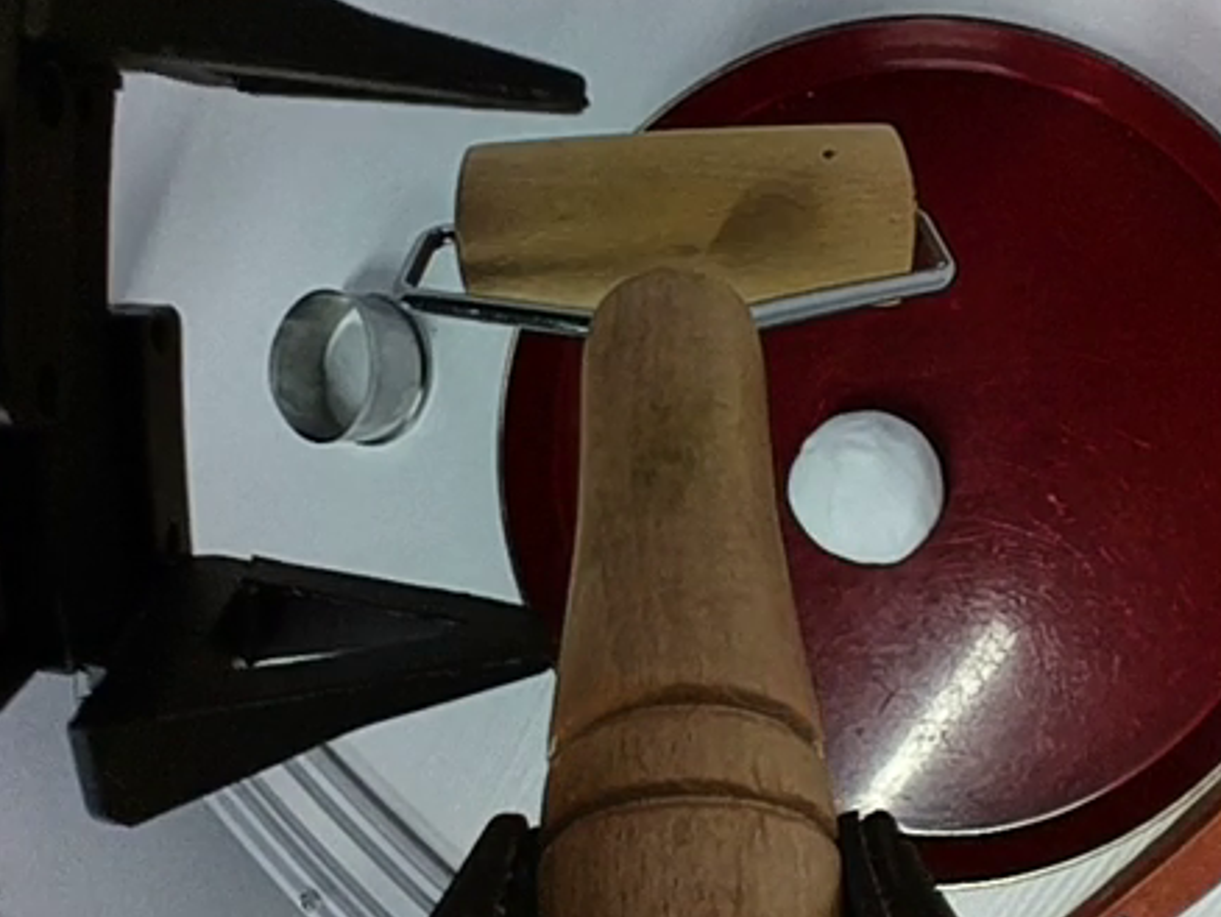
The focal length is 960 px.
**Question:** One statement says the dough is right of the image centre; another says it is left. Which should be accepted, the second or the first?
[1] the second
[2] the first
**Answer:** 2

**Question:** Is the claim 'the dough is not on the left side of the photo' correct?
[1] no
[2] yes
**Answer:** 2

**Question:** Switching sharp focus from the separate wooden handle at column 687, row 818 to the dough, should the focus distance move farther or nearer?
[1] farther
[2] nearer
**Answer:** 1

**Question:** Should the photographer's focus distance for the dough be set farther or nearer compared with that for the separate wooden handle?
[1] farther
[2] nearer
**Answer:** 1

